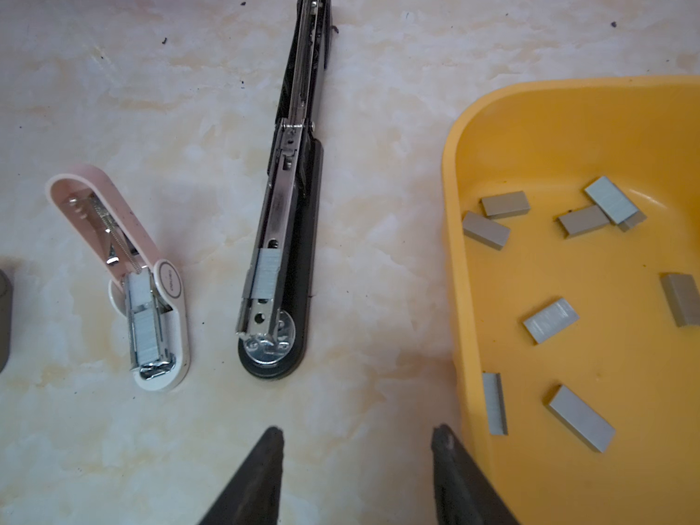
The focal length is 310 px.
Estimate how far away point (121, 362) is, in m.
0.178
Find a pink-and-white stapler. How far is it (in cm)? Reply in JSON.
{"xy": [152, 313], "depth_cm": 16.8}
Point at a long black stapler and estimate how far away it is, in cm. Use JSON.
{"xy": [283, 227], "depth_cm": 17.2}
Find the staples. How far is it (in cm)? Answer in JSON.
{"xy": [551, 320], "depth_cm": 16.5}
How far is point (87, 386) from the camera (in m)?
0.174
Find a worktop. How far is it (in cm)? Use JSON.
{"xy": [370, 106], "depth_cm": 24.2}
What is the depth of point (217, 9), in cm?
30.3
